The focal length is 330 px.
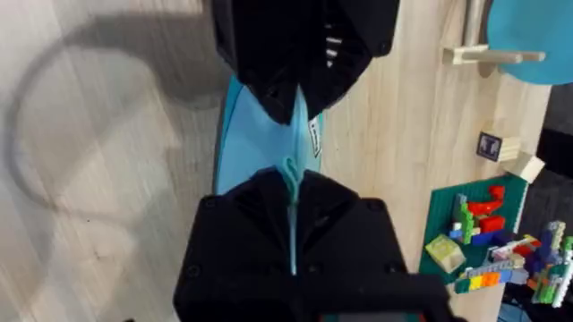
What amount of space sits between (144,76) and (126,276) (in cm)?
18.3

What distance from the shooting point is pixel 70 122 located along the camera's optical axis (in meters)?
0.241

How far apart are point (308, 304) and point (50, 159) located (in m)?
0.238

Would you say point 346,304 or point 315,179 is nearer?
point 346,304

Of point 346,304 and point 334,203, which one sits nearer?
point 346,304

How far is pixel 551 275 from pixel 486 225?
79 mm

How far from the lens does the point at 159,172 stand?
10.87 inches

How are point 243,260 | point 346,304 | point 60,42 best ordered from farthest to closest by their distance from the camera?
point 60,42 → point 243,260 → point 346,304

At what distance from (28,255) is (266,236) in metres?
0.234

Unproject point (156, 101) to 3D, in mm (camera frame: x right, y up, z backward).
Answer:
(-105, 43, -255)

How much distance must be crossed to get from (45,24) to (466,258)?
51.7 centimetres

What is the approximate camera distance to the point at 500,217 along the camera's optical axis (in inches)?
16.76

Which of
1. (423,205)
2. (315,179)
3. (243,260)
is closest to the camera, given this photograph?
(243,260)

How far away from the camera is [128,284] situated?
30.3 cm

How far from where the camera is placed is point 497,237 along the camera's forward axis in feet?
1.442

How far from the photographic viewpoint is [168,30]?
9.50 inches

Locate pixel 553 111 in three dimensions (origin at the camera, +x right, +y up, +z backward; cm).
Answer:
(142.2, 24.2, -176.5)

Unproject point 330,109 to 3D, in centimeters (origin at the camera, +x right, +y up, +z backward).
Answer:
(3.8, 4.4, -30.9)

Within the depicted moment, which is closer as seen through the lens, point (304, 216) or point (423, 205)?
point (304, 216)

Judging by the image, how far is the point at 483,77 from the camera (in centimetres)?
35.9

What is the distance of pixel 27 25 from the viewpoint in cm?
21.3

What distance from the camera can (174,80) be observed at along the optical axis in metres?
0.254

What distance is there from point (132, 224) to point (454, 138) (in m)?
0.347
